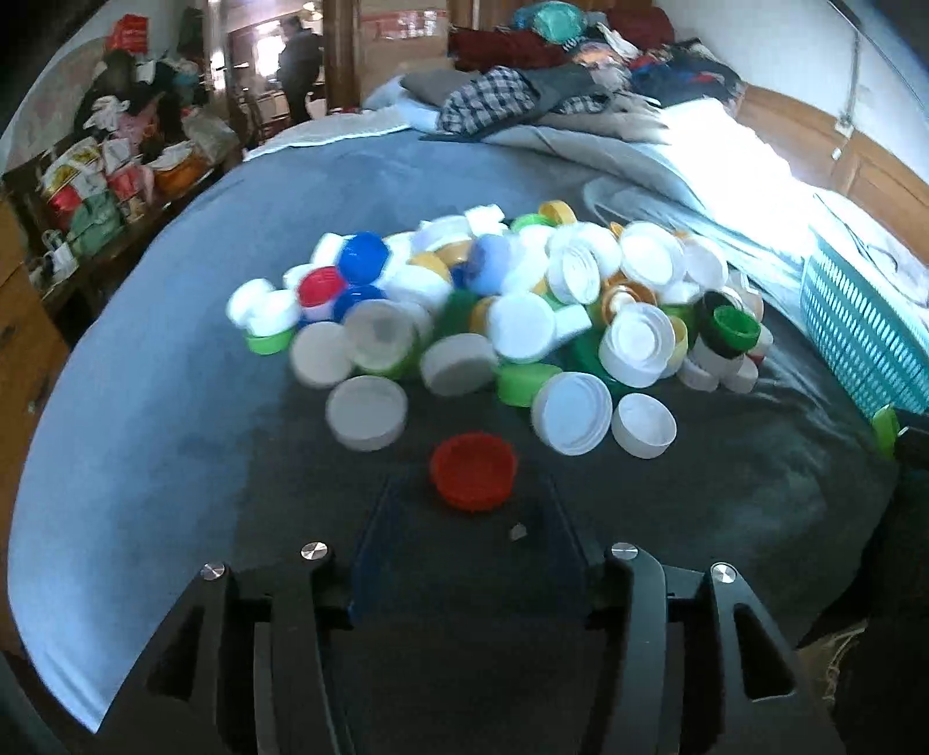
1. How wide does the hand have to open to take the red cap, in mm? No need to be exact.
31 mm
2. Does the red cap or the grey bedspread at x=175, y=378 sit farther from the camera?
The grey bedspread
